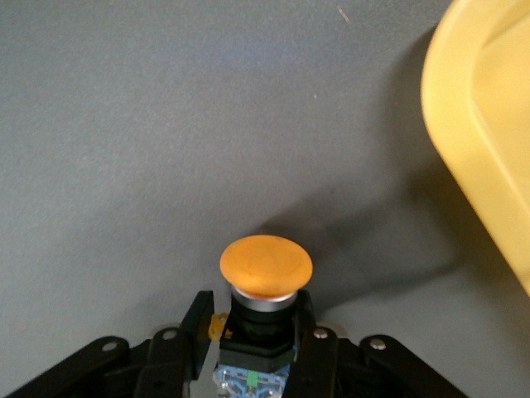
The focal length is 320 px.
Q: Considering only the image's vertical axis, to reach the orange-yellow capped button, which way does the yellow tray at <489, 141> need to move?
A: Down.
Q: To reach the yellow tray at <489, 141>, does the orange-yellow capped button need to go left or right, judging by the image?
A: Right.
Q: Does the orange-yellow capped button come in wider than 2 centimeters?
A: Yes.
